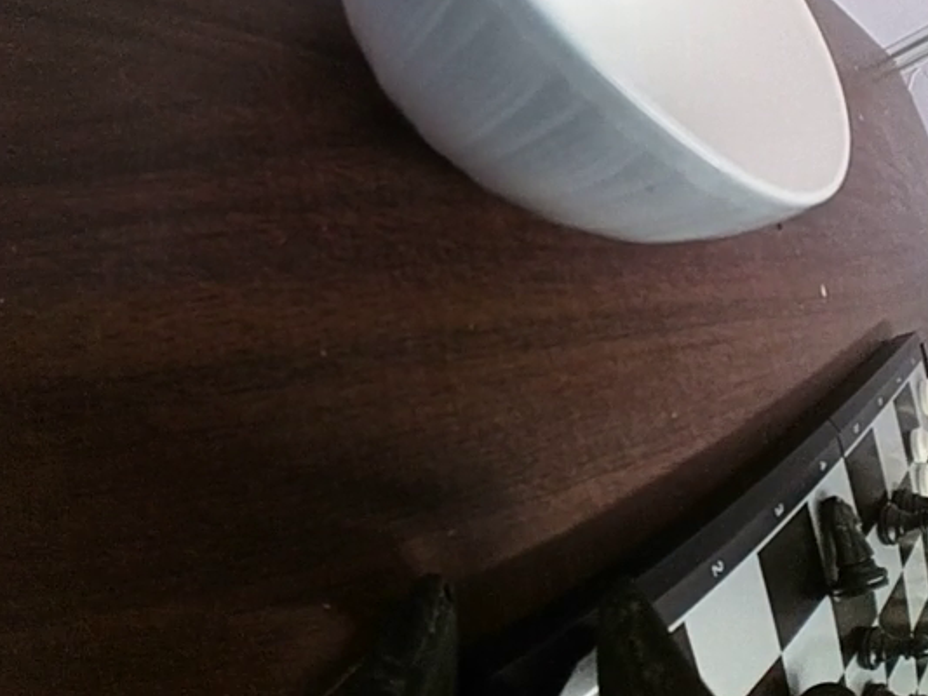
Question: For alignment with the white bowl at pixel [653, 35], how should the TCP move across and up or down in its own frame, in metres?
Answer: The alignment correction needed for the white bowl at pixel [653, 35] in the gripper's frame is 0.031 m to the right and 0.092 m up.

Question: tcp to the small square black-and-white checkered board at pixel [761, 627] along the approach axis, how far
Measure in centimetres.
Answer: 1.6 cm forward.

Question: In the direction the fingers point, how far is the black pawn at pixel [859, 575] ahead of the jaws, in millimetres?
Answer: Approx. 35 mm.

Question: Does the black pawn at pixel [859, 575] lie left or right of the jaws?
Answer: right

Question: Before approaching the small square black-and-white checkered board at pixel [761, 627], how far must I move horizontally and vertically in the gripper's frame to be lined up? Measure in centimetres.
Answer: It's 5.8 cm to the right and 3.8 cm down in the gripper's frame.

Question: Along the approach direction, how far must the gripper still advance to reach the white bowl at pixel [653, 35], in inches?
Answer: 3.6 in from the fingertips.

